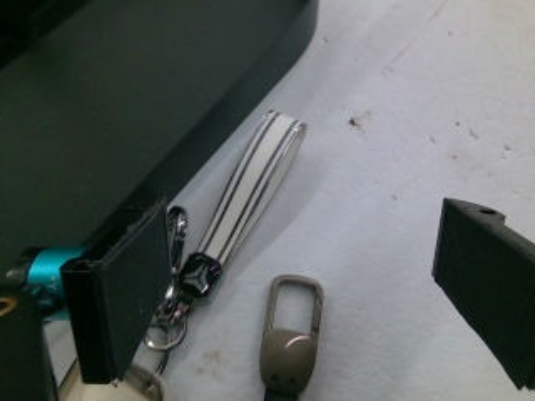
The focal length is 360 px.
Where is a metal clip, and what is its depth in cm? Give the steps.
Pixel: (291, 333)
Edge pixels: (264, 335), (318, 343)
Span in the image = sqrt((318 - 264)**2 + (343 - 335)**2) = 55 px
Real span ~ 2.1 cm
Distance from the camera = focal length * real span / span in the image = 360 * 2.1 / 55 = 13.7 cm
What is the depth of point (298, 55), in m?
0.197
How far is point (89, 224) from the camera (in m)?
0.162
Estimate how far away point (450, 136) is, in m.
0.178
